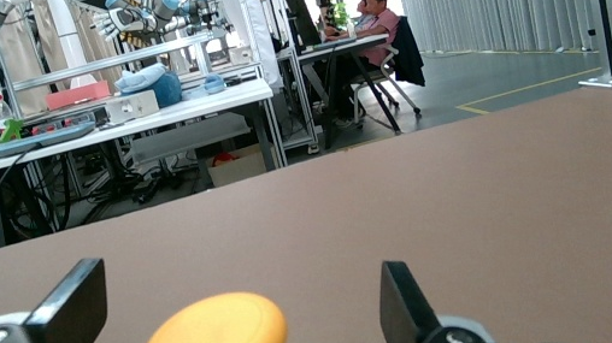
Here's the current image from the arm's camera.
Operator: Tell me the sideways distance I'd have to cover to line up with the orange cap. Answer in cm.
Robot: left 0.4
